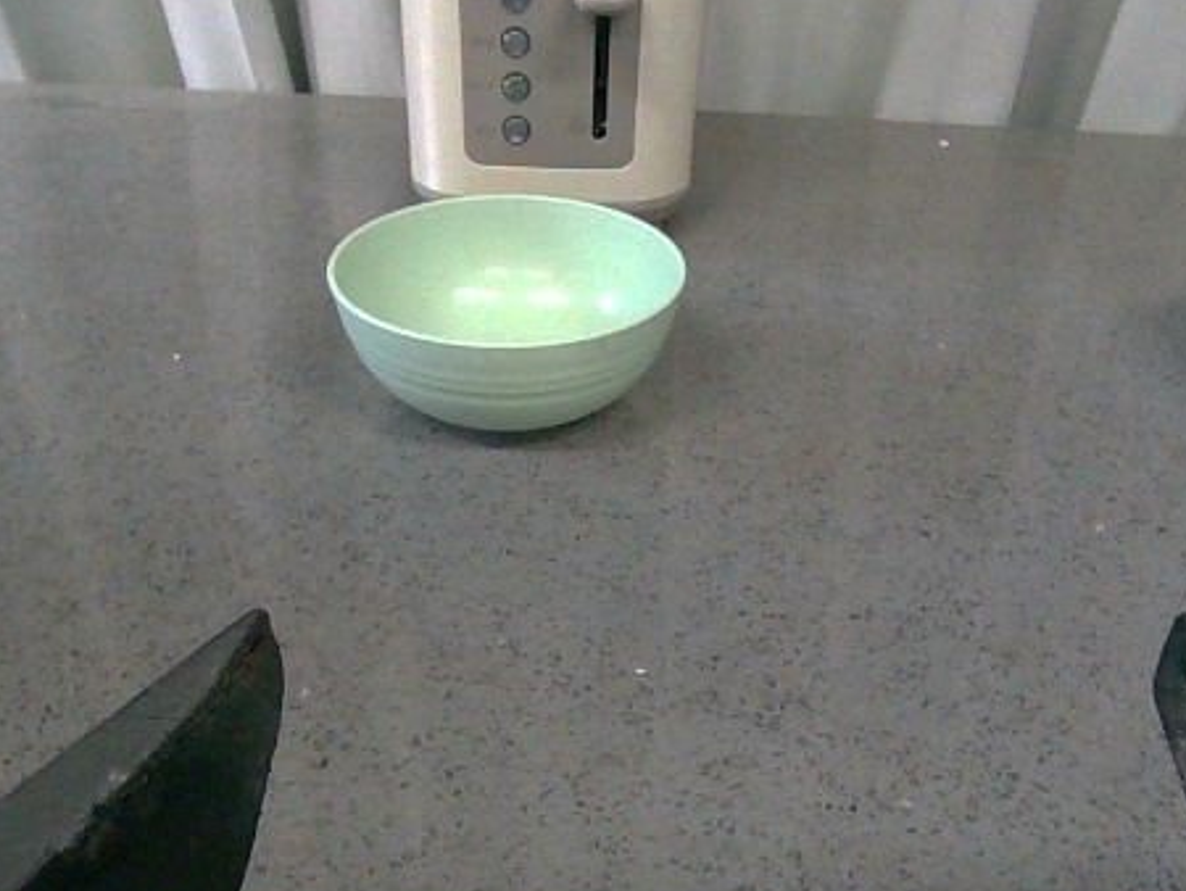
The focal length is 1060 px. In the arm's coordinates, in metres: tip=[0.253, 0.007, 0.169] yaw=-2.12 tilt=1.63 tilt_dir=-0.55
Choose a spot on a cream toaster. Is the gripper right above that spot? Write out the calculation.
Cream toaster: pixel (549, 17)
Where the gripper would land: below the picture
Error right in the picture ≈ -0.036 m
Error up in the picture ≈ 0.444 m
Picture right, in the arm's axes = (cos(yaw), sin(yaw)) = (cos(-2.12), sin(-2.12)) = (-0.522, -0.853)
Picture up, in the arm's axes = (-sin(yaw), cos(yaw)) = (0.853, -0.522)
Move = error right × picture right + error up × picture up = -0.036 × (-0.522, -0.853) + 0.444 × (0.853, -0.522) = (0.398, -0.201) m
Target = tip + move = (0.253, 0.007) + (0.398, -0.201) = (0.651, -0.194) m
Distance to move = √(0.398² + (-0.201)²) = 0.446 m
Lined up (within 0.02 m)? 0.446 ≥ 0.02, so no
